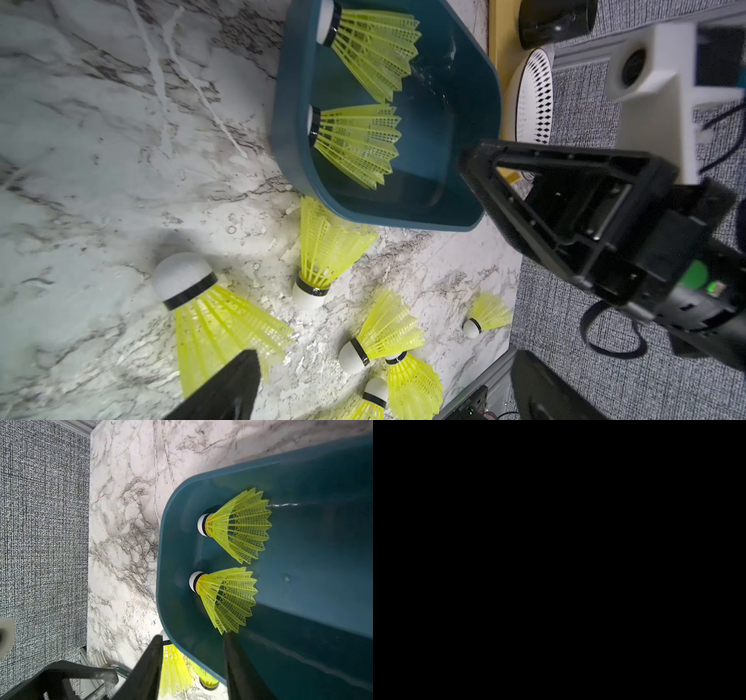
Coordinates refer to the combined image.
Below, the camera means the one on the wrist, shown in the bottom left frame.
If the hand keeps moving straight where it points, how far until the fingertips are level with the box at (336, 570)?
5.1 cm
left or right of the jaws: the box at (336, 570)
Right
